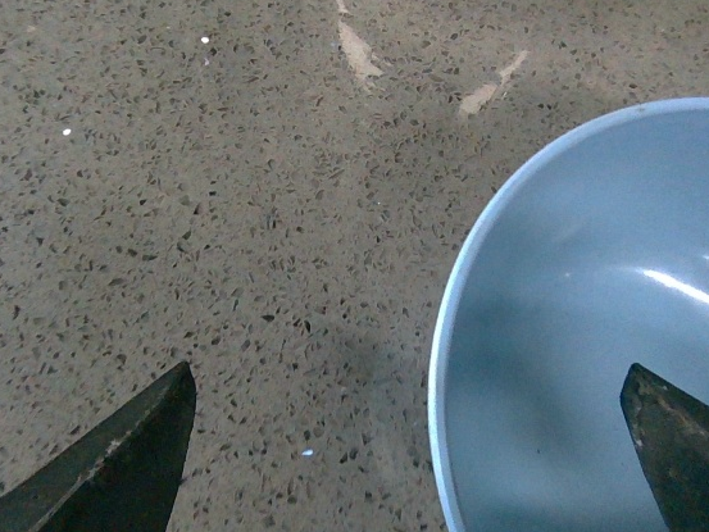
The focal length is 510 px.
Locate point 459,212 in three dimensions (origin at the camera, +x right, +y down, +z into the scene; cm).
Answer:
(3.3, -1.7, 16.0)

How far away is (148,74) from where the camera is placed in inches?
6.67

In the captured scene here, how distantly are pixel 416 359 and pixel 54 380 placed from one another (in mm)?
99

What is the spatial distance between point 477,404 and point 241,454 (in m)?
0.065

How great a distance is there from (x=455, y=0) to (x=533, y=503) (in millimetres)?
169

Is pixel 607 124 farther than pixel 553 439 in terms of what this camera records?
No

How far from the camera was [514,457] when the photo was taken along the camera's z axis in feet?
0.447

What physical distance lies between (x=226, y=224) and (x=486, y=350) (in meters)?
0.085

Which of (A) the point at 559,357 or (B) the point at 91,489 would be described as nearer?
(B) the point at 91,489

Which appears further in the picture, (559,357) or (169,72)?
(169,72)

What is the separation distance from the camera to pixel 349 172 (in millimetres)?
162

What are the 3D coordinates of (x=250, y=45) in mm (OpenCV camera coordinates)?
(-35, -75, 175)

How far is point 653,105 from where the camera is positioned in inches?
4.12

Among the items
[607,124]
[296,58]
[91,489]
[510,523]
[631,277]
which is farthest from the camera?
[296,58]

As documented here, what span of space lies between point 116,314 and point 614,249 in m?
0.144

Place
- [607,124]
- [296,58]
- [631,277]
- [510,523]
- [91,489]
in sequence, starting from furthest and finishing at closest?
[296,58] → [631,277] → [510,523] → [607,124] → [91,489]

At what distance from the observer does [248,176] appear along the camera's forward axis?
0.523ft

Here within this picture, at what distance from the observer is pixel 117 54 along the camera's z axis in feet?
0.561

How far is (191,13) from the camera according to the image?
17.8cm

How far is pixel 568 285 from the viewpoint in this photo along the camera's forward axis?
0.152m

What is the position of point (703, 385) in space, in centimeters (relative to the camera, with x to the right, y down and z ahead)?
(10.3, 3.5, 14.8)

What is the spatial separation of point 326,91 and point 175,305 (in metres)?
0.085

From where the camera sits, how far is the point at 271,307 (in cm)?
14.7
